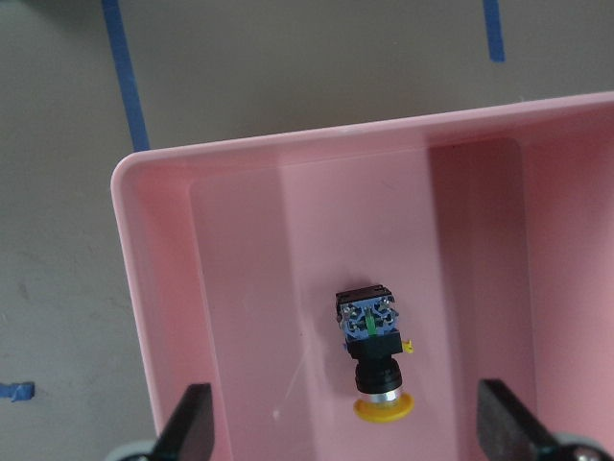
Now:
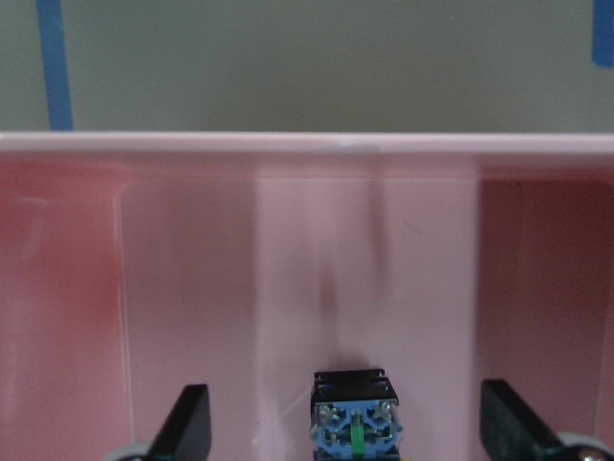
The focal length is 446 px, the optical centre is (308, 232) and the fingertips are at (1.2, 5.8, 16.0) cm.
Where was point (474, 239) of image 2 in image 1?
[430, 189]
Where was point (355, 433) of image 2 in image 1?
[369, 321]
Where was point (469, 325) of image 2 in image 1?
[435, 247]
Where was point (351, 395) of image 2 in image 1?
[362, 297]
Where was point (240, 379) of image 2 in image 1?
[285, 307]
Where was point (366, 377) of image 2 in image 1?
[371, 288]
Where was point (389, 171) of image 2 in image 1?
[367, 149]
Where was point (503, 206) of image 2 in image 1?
[446, 164]
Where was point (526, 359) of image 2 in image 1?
[476, 267]
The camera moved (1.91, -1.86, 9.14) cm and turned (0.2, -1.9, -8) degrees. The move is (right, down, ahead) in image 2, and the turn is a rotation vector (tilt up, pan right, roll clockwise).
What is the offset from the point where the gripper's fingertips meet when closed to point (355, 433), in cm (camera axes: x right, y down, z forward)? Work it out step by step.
Same point in image 1: (369, 321)
Lens distortion: small
Without the rotation = (369, 321) rotated by (-0.2, 1.9, 8) degrees = (371, 332)
Disparity in y = 332 − 433 = -101 px
Pixels from centre = 332 − 232 = 100 px
Depth = (focal length × move down − pixels from centre × move ahead) ÷ disparity = (446 × (-1.86) − 100 × 9.14) ÷ (-101) = (-829.56 − 914) ÷ (-101) = -1743.56 ÷ (-101) = 17.3 cm
Right of the camera = (x − centre x) × depth ÷ focal length = (355 − 308) × 17.3 ÷ 446 = 1.8 cm
Down from the camera = (y − centre y) × depth ÷ focal length = (433 − 232) × 17.3 ÷ 446 = 7.8 cm
Offset = (right, down, depth) − fingertips = (1.8, 7.8, 17.3) − (1.2, 5.8, 16.0) = (0.6, 2.0, 1.3) cm
Is that point where the fingertips would close? no
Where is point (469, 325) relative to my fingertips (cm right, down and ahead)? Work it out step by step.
Same point in image 1: (435, 247)
Lens distortion: small
Without the rotation = (435, 247) rotated by (-0.2, 1.9, 8) degrees = (448, 267)
Disparity in y = 267 − 325 = -58 px
Pixels from centre = 267 − 232 = 35 px
Depth = (focal length × move down − pixels from centre × move ahead) ÷ disparity = (446 × (-1.86) − 35 × 9.14) ÷ (-58) = (-829.56 − 319.9) ÷ (-58) = -1149.46 ÷ (-58) = 19.8 cm
Right of the camera = (x − centre x) × depth ÷ focal length = (469 − 308) × 19.8 ÷ 446 = 7.1 cm
Down from the camera = (y − centre y) × depth ÷ focal length = (325 − 232) × 19.8 ÷ 446 = 4.1 cm
Offset = (right, down, depth) − fingertips = (7.1, 4.1, 19.8) − (1.2, 5.8, 16.0) = (5.9, -1.7, 3.8) cm
Is that point where the fingertips would close? no
